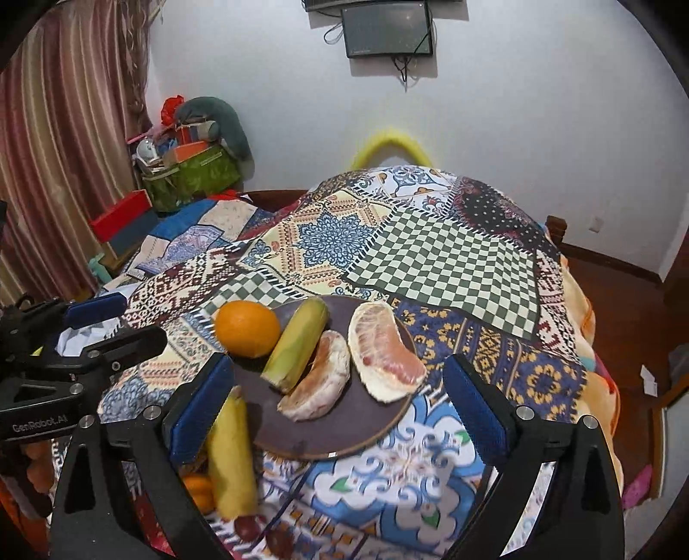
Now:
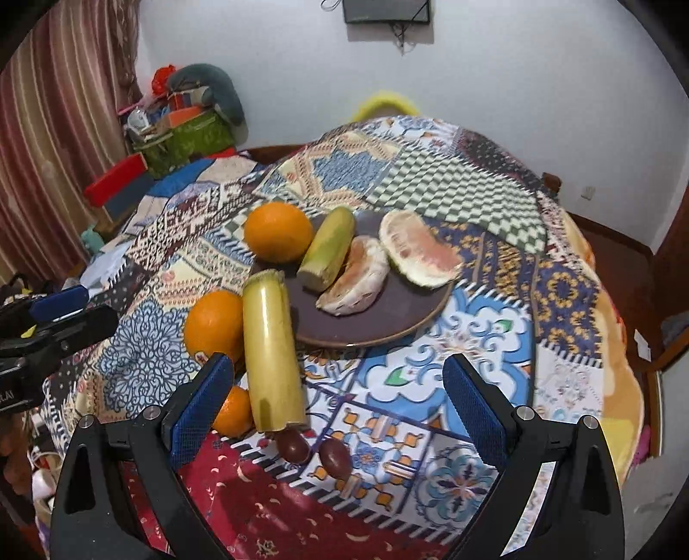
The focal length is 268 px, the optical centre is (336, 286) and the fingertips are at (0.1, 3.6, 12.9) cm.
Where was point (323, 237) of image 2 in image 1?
[286, 340]
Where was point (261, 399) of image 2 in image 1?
[221, 488]
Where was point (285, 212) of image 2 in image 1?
[251, 312]
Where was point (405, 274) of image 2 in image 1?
[364, 384]
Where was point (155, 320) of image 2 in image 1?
[141, 398]
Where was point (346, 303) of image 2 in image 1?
[301, 413]
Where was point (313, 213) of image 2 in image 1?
[291, 294]
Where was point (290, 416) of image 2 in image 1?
[243, 506]
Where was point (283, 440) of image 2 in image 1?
[238, 523]
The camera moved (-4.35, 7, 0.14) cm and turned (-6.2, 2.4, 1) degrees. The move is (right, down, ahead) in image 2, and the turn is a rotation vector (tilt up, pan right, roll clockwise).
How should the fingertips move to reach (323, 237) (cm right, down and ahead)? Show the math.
Same point in image 1: (286, 340)
Lens distortion: small
Without the rotation = (286, 340) rotated by (6.2, -2.4, -1) degrees = (276, 312)
Disparity in y = 312 - 237 = 75 px
Pixels from centre = 312 - 286 = 26 px
Depth = (focal length · move down - pixels from centre · move ahead) / disparity = (268 · 7 - 26 · 0.14) / 75 = (1876 - 3.64) / 75 = 1872.36 / 75 = 25.0 cm
Right of the camera = (x - centre x) · depth / focal length = (323 - 336) · 25.0 / 268 = -1.2 cm
Down from the camera = (y - centre y) · depth / focal length = (237 - 286) · 25.0 / 268 = -4.6 cm
Offset = (right, down, depth) - fingertips = (-1.2, -4.6, 25.0) - (0.1, 3.6, 12.9) = (-1.3, -8.2, 12.1) cm
Between the fingers? no
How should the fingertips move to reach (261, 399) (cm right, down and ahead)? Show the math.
Same point in image 1: (221, 488)
Lens distortion: too large to triangulate
Depth by eye ≈ 14.8 cm
Right of the camera ≈ -4.6 cm
Down from the camera ≈ 6.9 cm
Offset = (right, down, depth) - fingertips = (-4.6, 6.9, 14.8) - (0.1, 3.6, 12.9) = (-4.7, 3.3, 1.9) cm
Between the fingers? no
